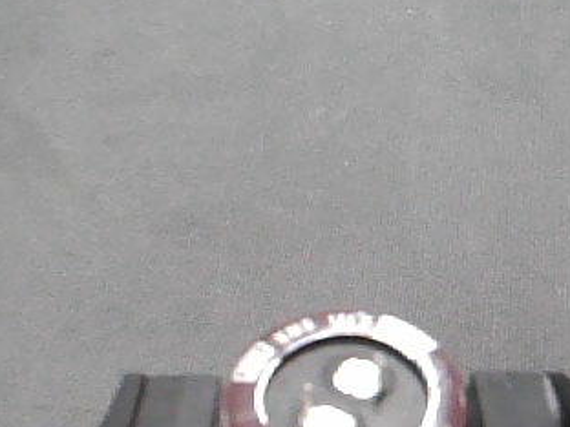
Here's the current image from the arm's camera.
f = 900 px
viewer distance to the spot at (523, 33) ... 67.5 cm
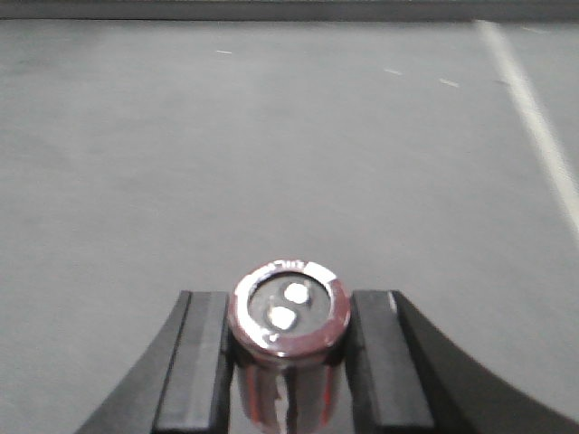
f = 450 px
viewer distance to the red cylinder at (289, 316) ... 10.0 cm
